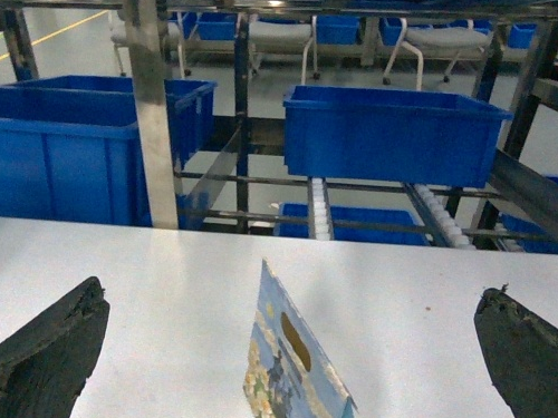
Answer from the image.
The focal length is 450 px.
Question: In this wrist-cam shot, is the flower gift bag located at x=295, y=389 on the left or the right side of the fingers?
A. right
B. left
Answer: A

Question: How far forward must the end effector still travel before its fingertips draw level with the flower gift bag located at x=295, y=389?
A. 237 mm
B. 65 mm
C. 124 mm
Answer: C

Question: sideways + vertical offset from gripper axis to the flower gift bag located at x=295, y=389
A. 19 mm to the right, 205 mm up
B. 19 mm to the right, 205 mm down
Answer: B

